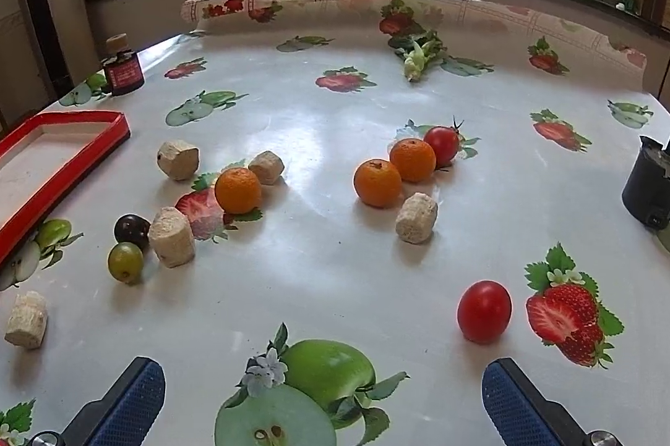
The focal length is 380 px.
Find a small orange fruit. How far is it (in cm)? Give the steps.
Pixel: (375, 178)
Edge pixels: (353, 183), (401, 183)
Size in pixels = 401 - 353 = 48 px
Real size ~ 3.4 cm
Depth = focal length * real size / size in pixels = 380 * 3.4 / 48 = 26.9 cm
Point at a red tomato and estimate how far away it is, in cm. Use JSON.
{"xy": [482, 311], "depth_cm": 18.1}
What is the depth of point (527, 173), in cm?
30.2
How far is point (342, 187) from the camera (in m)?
0.293
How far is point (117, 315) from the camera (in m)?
0.218
